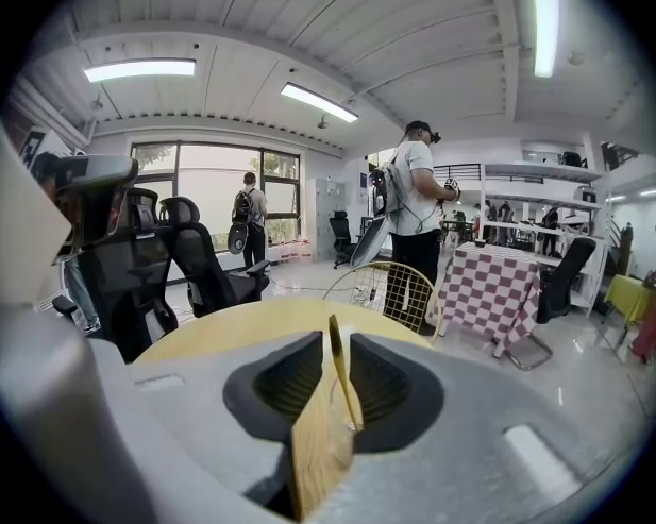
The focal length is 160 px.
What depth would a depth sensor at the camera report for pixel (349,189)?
4.7 metres
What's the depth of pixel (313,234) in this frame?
3.7 metres
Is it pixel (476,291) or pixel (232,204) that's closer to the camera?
pixel (476,291)
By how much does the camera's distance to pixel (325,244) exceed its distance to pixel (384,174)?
2.8 metres
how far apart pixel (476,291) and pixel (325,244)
3.2 metres
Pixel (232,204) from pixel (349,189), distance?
3.3 metres
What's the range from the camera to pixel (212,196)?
2.8 metres
